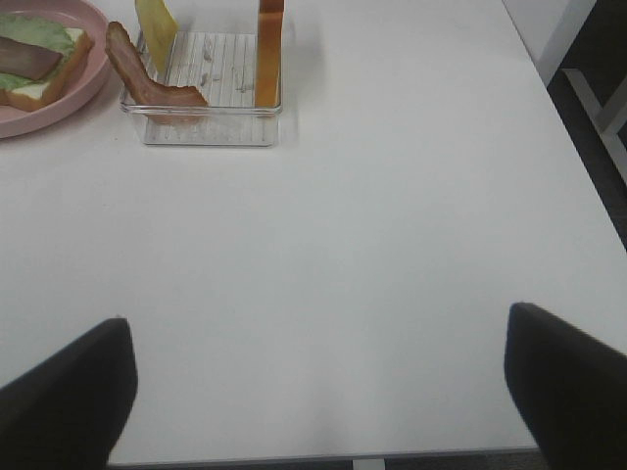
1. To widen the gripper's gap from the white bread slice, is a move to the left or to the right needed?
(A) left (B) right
B
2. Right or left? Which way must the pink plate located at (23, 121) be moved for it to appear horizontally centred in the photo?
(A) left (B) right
B
